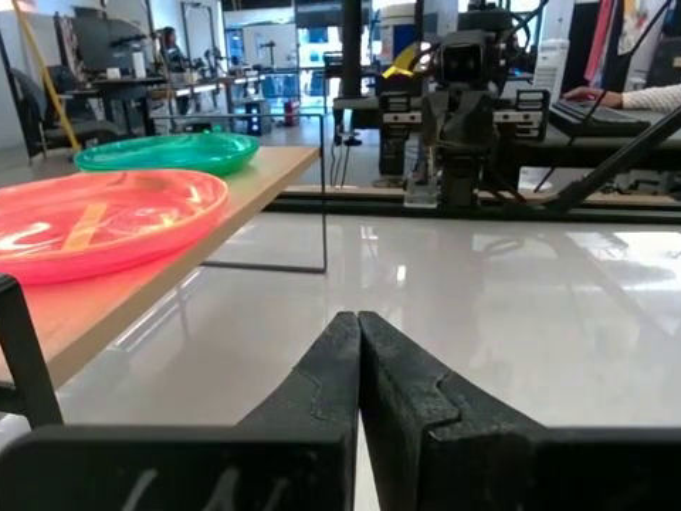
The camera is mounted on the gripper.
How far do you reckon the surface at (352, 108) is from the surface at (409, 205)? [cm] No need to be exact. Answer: 43
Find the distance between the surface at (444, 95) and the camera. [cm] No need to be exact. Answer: 51
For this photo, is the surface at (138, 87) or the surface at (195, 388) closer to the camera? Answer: surface at (195, 388)
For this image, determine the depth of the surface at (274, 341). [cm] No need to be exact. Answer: 42
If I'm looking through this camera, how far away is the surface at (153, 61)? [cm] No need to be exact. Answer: 414
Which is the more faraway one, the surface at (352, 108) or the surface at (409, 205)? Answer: surface at (352, 108)
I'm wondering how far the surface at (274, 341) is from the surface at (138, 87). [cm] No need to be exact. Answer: 412
